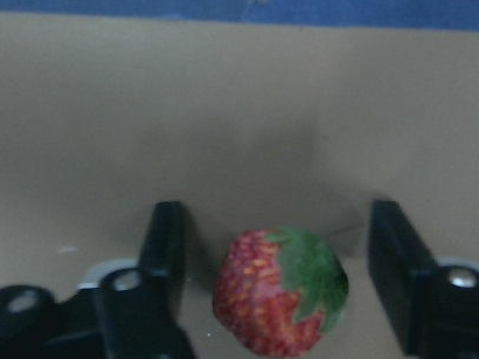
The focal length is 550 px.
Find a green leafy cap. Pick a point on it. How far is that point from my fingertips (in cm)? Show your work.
Where the fingertips would meet: at (275, 237), depth ≈ 15.9 cm
Green leafy cap: at (313, 273), depth ≈ 13.0 cm
Forward = object depth − fingertip depth = 13.0 − 15.9 = -2.9 cm
Right of the fingertips ≈ 0.7 cm
Down from the fingertips ≈ 0.1 cm
Distance = √(forward² + right² + down²) = √((-2.9)² + 0.7² + 0.1²) = 3.0 cm
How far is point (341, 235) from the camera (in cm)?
15.0
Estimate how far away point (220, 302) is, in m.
0.134
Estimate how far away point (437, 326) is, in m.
0.088
